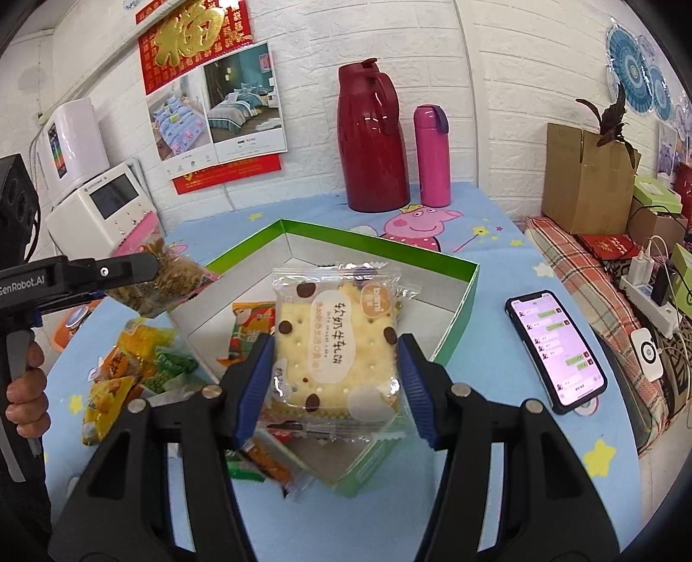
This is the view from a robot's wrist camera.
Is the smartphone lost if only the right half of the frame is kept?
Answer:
no
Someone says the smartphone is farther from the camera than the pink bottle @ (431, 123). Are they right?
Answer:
no
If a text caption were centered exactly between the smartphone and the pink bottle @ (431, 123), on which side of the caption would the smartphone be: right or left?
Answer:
right
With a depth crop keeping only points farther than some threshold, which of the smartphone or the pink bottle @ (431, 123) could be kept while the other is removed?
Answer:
the pink bottle
